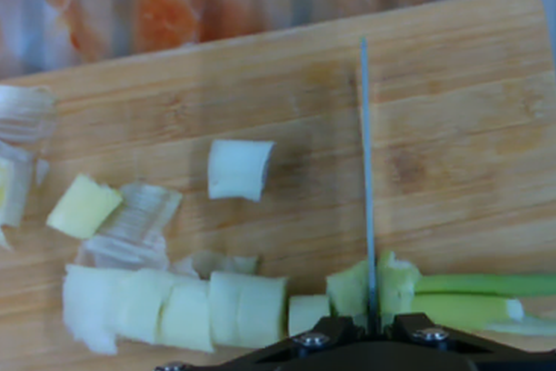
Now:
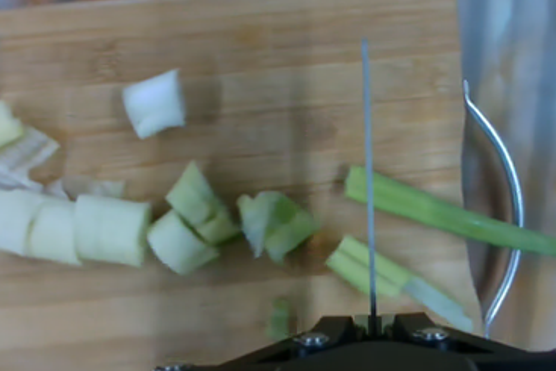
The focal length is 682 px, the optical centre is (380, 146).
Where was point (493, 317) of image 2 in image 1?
out of view
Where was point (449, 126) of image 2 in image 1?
[550, 154]
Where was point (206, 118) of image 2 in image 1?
[285, 169]
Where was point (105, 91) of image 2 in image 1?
[175, 149]
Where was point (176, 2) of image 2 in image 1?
[241, 46]
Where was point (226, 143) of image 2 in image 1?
[306, 193]
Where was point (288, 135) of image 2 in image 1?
[373, 179]
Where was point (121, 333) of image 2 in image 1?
out of view
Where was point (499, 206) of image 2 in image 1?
out of view
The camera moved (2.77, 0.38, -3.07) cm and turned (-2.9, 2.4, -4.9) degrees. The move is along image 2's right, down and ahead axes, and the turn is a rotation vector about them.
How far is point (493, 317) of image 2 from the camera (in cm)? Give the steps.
Match in image 1: out of view, so can't triangulate
Depth by eye ≈ 34.4 cm
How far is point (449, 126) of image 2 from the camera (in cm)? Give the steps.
Match in image 1: (550, 154)
Lens distortion: small
Corrected for the turn = (550, 154) rotated by (2.9, -2.4, 4.9) degrees = (520, 133)
Shift in x = 520 − 449 = 71 px
Pixels from centre = 520 − 380 = 140 px
Depth = (focal length × move right − pixels from centre × move ahead) ÷ shift = (682 × 2.77 − 140 × (-3.07)) ÷ 71 = (1889.14 − (-429.8)) ÷ 71 = 2318.94 ÷ 71 = 32.7 cm
